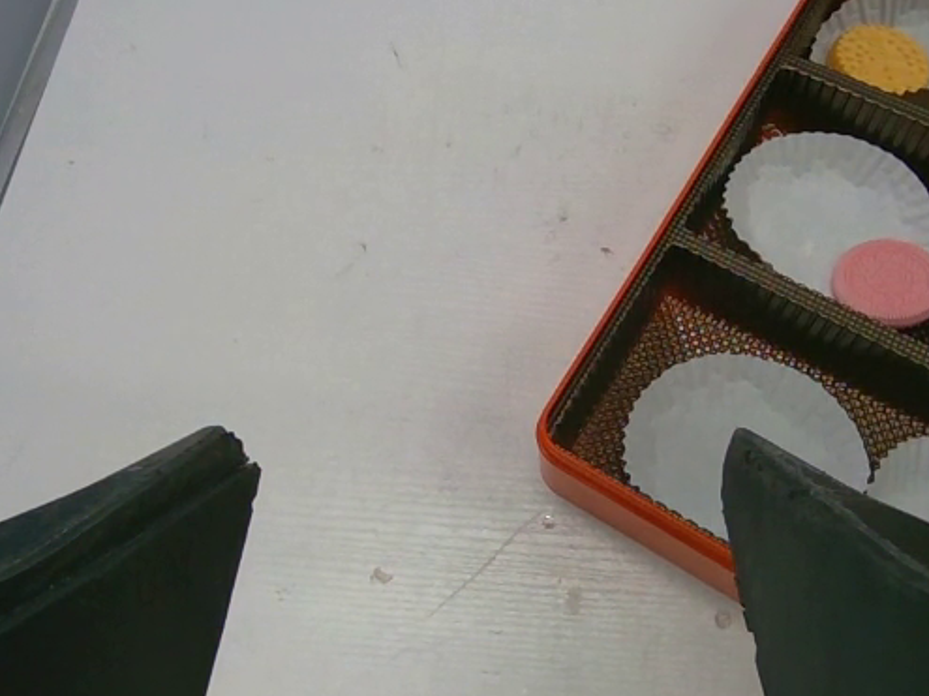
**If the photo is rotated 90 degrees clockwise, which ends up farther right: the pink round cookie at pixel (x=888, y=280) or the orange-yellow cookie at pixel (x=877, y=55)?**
The orange-yellow cookie.

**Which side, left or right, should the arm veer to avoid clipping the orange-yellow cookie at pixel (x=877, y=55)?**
Left.

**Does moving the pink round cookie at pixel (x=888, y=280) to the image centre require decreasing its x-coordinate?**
Yes.

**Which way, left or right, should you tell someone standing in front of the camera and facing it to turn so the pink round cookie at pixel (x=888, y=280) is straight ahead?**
Left.

